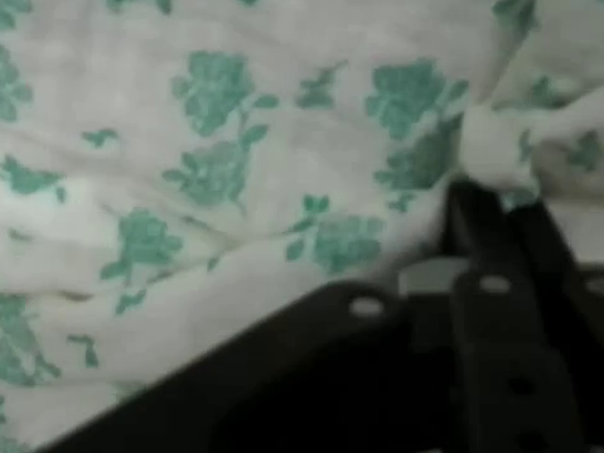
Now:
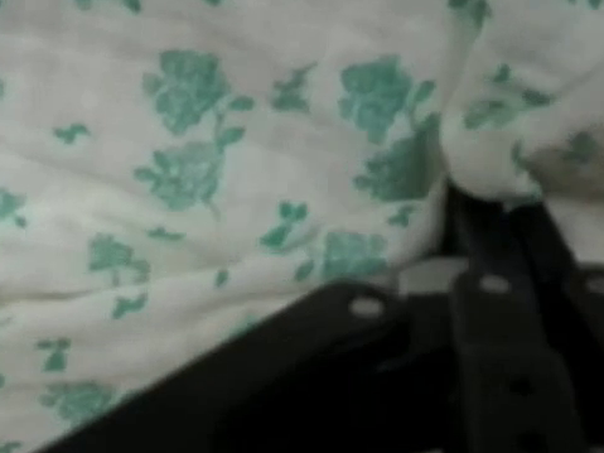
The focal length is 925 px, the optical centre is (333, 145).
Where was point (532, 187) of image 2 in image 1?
moved
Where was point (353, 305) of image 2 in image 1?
on the gripper
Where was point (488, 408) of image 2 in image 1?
on the gripper
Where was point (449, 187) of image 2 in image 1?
moved
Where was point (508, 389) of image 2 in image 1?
on the gripper
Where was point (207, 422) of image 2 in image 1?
on the gripper
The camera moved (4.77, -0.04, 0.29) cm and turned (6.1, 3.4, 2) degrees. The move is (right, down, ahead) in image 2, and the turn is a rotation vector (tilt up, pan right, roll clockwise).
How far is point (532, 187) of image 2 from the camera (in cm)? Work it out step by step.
Same point in image 1: it moved, so can't triangulate
Depth by eye ≈ 15.5 cm
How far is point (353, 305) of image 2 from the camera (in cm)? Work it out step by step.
Same point in image 1: it moves with the camera, so can't triangulate
Depth by eye ≈ 11.9 cm
